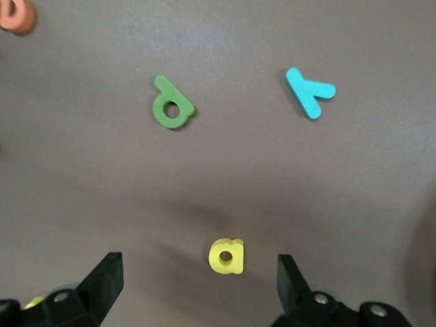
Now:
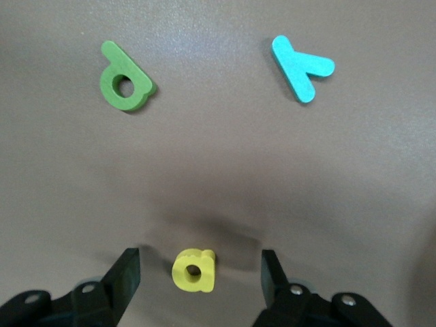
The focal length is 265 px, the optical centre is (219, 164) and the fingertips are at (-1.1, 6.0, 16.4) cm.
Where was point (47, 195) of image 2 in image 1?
[106, 197]
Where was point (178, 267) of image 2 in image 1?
[214, 253]
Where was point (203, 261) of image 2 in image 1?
[234, 248]
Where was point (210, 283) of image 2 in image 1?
[240, 266]
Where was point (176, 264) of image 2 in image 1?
[212, 251]
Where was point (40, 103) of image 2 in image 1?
[103, 124]
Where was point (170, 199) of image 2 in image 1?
[206, 198]
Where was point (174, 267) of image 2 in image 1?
[210, 253]
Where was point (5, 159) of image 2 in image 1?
[73, 169]
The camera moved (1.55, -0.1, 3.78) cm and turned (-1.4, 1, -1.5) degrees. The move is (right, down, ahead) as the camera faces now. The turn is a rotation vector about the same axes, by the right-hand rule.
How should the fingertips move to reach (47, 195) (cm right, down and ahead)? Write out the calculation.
Same point in image 1: (106, 197)
Lens distortion: small
Corrected for the turn = (106, 197) rotated by (1.4, -1, 1.5) degrees = (100, 188)
Disparity in x = 100 - 47 = 53 px
Pixels from centre = 100 - 219 = -119 px
Depth = (focal length * move right - pixels from centre * move ahead) / disparity = (265 * 1.55 - (-119) * 3.78) / 53 = (410.75 - (-449.82)) / 53 = 860.57 / 53 = 16.2 cm
Right of the camera ≈ -10.7 cm
Down from the camera ≈ 1.9 cm
Offset = (right, down, depth) - fingertips = (-10.7, 1.9, 16.2) - (-1.1, 6.0, 16.4) = (-9.6, -4.1, -0.2) cm
Would closing now pinch that exact spot? no
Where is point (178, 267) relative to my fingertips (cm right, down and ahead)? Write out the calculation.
Same point in image 1: (214, 253)
Lens distortion: small
Corrected for the turn = (214, 253) rotated by (1.4, -1, 1.5) degrees = (207, 246)
Disparity in x = 207 - 178 = 29 px
Pixels from centre = 207 - 219 = -12 px
Depth = (focal length * move right - pixels from centre * move ahead) / disparity = (265 * 1.55 - (-12) * 3.78) / 29 = (410.75 - (-45.36)) / 29 = 456.11 / 29 = 15.7 cm
Right of the camera = (x - centre x) * depth / focal length = (178 - 219) * 15.7 / 265 = -2.4 cm
Down from the camera = (y - centre y) * depth / focal length = (267 - 164) * 15.7 / 265 = 6.1 cm
Offset = (right, down, depth) - fingertips = (-2.4, 6.1, 15.7) - (-1.1, 6.0, 16.4) = (-1.3, 0.1, -0.7) cm
Would closing now pinch that exact spot? yes
